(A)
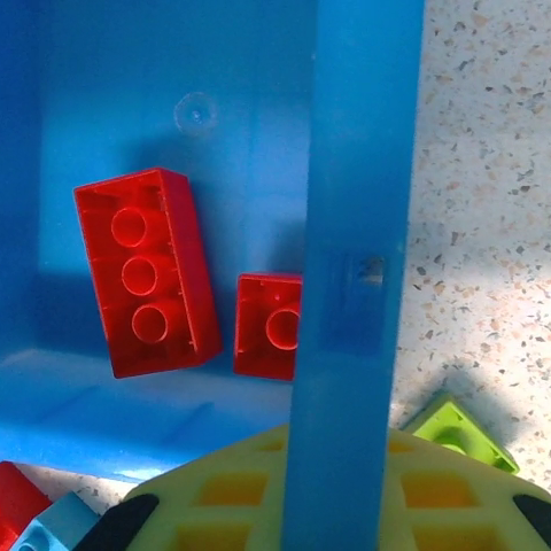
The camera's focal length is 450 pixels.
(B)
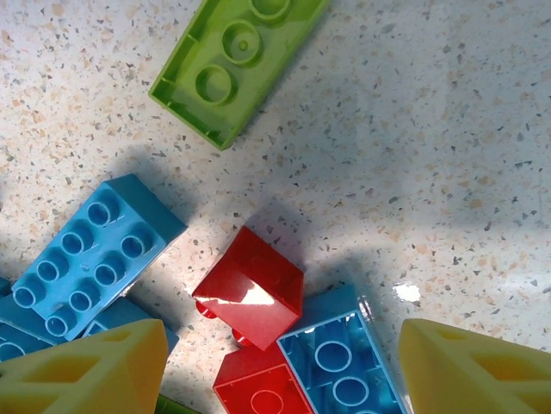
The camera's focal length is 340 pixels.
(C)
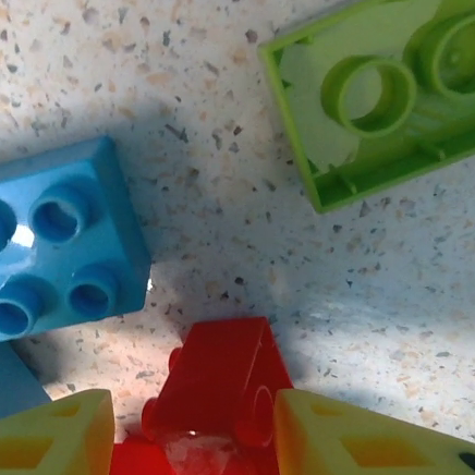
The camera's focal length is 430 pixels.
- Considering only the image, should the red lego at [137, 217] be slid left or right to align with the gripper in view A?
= right
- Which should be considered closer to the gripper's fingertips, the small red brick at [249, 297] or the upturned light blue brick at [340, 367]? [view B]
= small red brick
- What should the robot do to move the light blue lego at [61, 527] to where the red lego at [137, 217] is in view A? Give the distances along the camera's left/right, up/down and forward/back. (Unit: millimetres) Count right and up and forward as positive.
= (39, 116, -21)
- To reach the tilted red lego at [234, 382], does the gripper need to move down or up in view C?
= up
